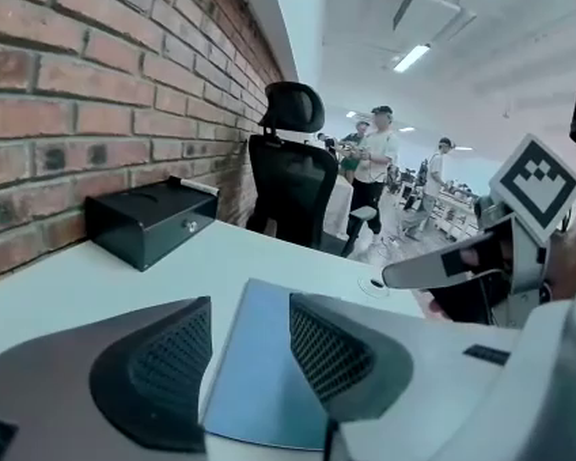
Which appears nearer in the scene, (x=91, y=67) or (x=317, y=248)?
(x=91, y=67)

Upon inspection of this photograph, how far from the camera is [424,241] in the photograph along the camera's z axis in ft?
11.117

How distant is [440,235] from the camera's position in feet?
12.613

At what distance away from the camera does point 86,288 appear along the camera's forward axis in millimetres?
187

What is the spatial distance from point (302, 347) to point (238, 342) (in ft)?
0.510

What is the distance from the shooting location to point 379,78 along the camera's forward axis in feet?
10.587

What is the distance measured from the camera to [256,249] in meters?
0.416

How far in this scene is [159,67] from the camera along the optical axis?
280 mm

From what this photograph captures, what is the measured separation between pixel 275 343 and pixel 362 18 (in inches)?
148.52

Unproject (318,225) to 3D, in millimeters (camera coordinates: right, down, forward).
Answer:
(129, -22, 880)

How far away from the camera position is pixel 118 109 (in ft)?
0.779

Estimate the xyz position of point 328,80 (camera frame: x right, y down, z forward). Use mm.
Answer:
(858, -2773, 3290)

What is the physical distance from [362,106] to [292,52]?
3545 millimetres

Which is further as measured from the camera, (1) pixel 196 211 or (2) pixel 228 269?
(1) pixel 196 211

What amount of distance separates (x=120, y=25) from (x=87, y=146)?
0.693 feet

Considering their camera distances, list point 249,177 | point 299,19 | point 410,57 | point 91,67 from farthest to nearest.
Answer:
point 410,57 > point 249,177 > point 299,19 > point 91,67

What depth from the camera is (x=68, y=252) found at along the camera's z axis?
216 millimetres

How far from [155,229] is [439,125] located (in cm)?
532.9

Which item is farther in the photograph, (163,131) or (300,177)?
(300,177)

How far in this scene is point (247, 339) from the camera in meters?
0.229

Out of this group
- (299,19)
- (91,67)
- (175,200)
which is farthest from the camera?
(299,19)

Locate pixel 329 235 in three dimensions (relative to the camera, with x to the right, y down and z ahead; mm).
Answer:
(235, 33, 1185)

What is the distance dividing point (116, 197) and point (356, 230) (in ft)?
3.339
